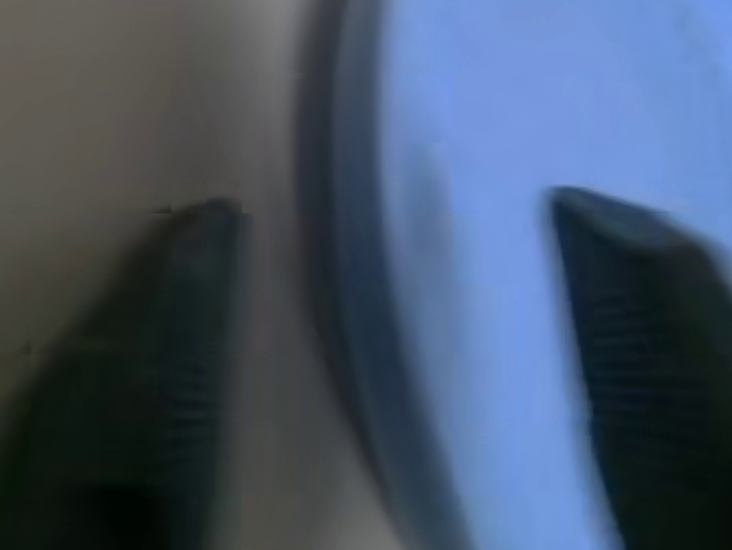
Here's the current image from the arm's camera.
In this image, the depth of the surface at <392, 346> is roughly 11.2 centimetres.
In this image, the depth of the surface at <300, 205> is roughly 12.0 centimetres.
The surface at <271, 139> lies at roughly 11.8 centimetres from the camera.
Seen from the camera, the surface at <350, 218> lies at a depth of 11.8 centimetres.
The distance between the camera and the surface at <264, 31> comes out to 12.0 centimetres.
